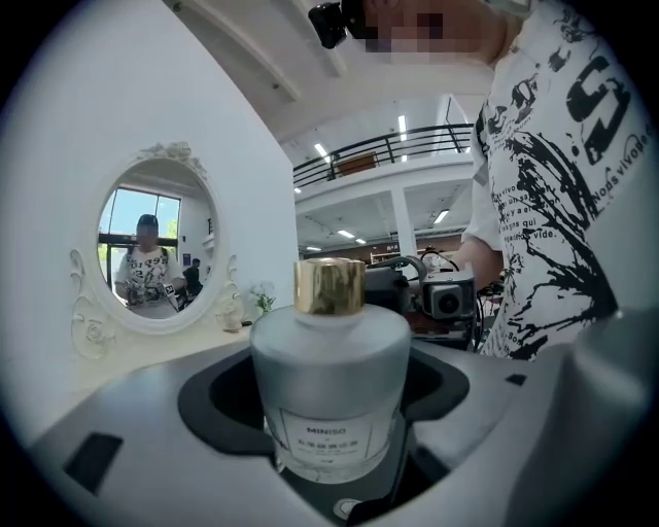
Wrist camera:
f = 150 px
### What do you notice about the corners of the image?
The corners are dark, as happens with a wide fisheye lens.

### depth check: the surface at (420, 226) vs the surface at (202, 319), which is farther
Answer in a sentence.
Of the surface at (420, 226) and the surface at (202, 319), the camera is farther from the surface at (420, 226).

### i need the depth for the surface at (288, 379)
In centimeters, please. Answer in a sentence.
Looking through the camera, the surface at (288, 379) is about 6.0 cm away.

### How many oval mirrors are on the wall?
One mirror

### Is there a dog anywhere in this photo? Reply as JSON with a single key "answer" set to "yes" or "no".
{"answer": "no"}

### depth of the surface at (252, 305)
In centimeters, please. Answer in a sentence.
Measured from the camera, the surface at (252, 305) is 70.1 cm away.

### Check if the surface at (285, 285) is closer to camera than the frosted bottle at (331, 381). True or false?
False

